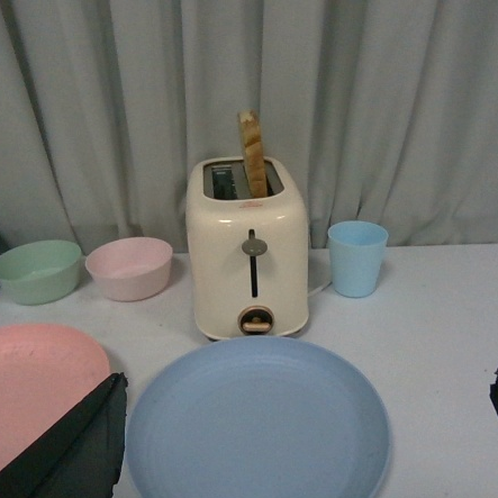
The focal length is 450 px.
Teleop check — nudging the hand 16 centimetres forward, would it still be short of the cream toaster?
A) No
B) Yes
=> B
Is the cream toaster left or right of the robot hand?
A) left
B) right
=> A
